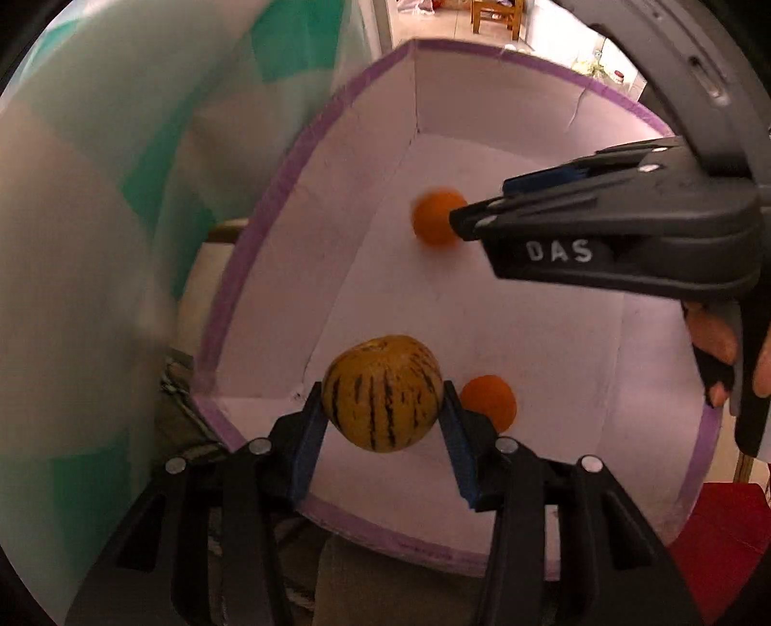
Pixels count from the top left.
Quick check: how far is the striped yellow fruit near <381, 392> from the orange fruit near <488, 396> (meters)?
Around 0.119 meters, point to point.
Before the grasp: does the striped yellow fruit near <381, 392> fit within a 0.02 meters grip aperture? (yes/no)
no
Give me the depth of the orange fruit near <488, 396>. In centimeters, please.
Its depth is about 18.4 centimeters.
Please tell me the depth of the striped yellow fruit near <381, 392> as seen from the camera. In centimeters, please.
9.2 centimeters from the camera.
